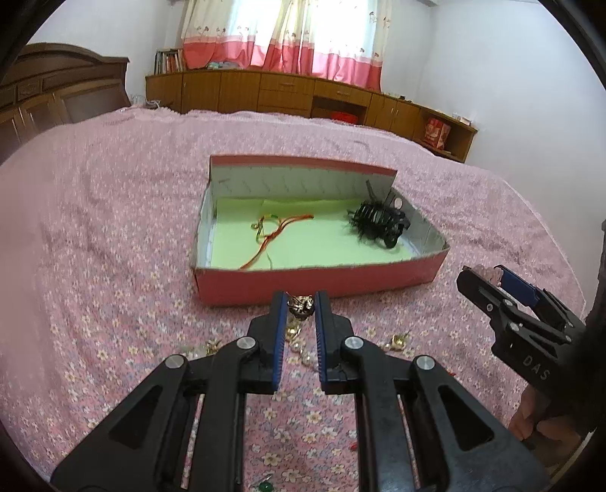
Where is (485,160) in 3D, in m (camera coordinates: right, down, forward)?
(1.685, -0.733, 1.511)

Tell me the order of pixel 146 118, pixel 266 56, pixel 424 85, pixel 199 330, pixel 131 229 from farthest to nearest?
pixel 424 85 > pixel 266 56 > pixel 146 118 > pixel 131 229 > pixel 199 330

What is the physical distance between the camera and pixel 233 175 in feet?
0.942

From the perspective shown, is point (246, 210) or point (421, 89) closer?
point (246, 210)

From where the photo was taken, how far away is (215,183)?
0.288 m

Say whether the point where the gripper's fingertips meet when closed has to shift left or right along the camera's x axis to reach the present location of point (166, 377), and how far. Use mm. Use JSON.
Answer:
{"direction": "left", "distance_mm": 42}

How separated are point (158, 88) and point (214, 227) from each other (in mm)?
2286

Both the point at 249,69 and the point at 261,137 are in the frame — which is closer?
the point at 261,137

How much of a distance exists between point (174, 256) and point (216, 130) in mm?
462

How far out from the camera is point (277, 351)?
7.6 centimetres

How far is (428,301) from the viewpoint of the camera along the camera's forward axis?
239 mm

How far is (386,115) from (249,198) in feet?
7.760

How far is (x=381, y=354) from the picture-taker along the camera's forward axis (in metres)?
0.069

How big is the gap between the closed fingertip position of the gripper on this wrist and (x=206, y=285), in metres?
0.090

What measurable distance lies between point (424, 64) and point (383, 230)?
10.334 ft

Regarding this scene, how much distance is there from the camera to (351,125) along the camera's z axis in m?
1.273

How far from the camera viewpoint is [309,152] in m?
0.511

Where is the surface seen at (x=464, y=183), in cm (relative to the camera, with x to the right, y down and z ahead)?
(44.7, -15.6, 50.1)

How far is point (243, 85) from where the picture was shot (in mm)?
1754

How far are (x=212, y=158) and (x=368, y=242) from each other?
232mm

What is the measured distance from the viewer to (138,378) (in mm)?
126

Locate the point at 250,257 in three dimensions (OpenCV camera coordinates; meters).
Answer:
(-0.054, 0.017, 0.255)

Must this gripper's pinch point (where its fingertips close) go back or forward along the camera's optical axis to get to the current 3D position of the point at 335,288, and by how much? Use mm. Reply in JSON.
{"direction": "forward", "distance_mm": 80}

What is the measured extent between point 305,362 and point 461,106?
2.661 m

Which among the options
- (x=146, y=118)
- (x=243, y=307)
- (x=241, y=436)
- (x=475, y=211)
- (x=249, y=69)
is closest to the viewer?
(x=241, y=436)

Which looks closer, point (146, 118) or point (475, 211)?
point (475, 211)

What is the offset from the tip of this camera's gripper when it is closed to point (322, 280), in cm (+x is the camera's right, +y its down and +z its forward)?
(2.0, -0.1, 6.6)
